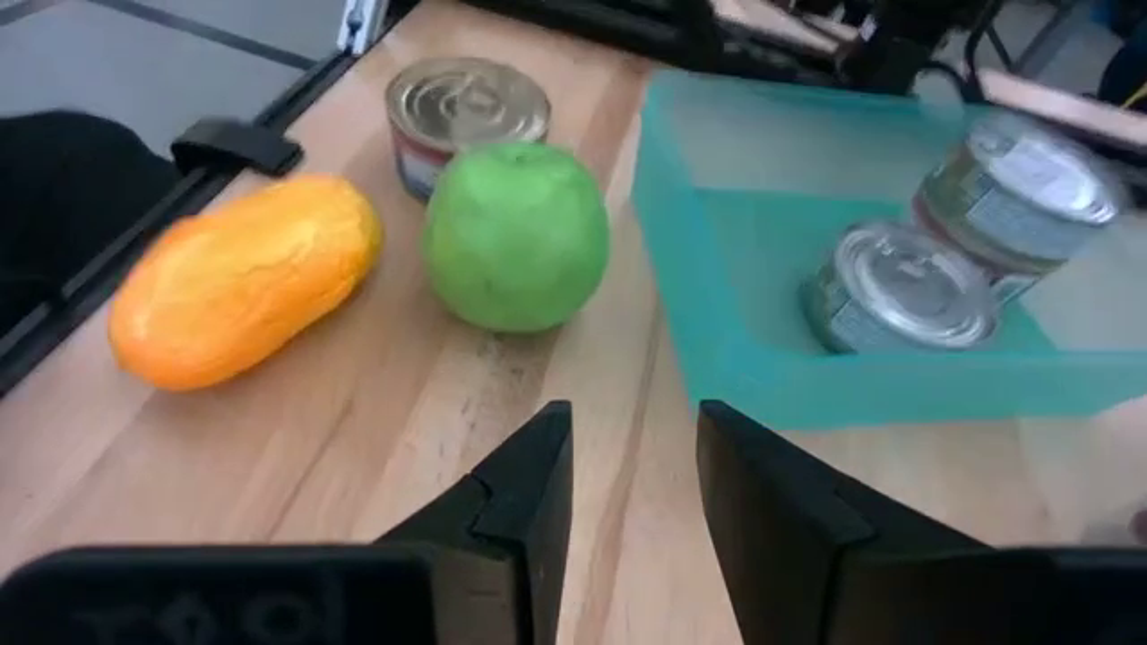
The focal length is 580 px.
the yellow-orange mango grasp width: 6 centimeters
lens-to-yellow-orange mango distance: 20 centimeters
the green apple distance to camera: 22 centimeters
the yellow-orange mango longest visible dimension: 11 centimeters
